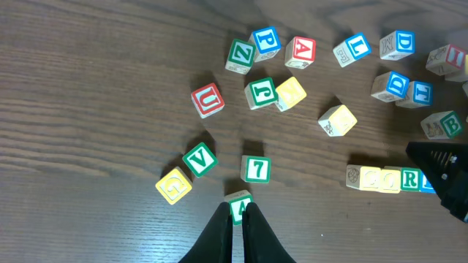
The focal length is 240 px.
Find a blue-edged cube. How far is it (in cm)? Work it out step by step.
Pixel: (390, 84)
Endpoints: (384, 102), (395, 72)
Size in pixels = √((395 − 384)² + (102 − 72)²) = 32 px
Physical size ≈ 4.2 cm
Depth = focal length × physical size ÷ size in pixels = 240 × 4.2 ÷ 32 = 31.5 cm
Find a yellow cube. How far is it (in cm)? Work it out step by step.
Pixel: (174, 185)
Endpoints: (163, 195), (186, 175)
Size in pixels = √((186 − 163)² + (195 − 175)²) = 30 px
Physical size ≈ 3.3 cm
Depth = focal length × physical size ÷ size in pixels = 240 × 3.3 ÷ 30 = 26.4 cm
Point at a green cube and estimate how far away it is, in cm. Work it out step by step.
Pixel: (200, 160)
Endpoints: (192, 150), (208, 170)
Size in pixels = √((208 − 192)² + (170 − 150)²) = 26 px
Physical size ≈ 3.0 cm
Depth = focal length × physical size ÷ size in pixels = 240 × 3.0 ÷ 26 = 27.7 cm
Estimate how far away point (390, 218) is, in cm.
33.9
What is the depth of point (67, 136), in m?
0.278
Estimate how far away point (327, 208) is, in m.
0.325
